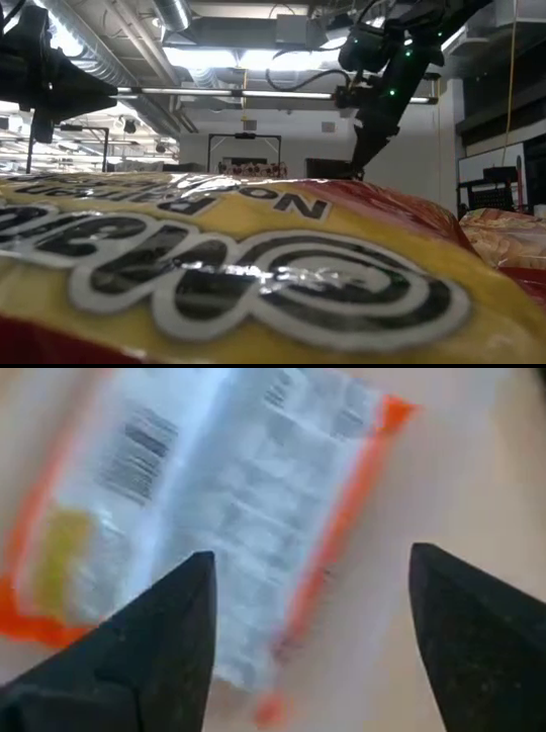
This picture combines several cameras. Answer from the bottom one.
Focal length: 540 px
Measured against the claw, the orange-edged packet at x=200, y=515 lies left.
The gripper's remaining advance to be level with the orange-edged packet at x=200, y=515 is 2.5 inches.
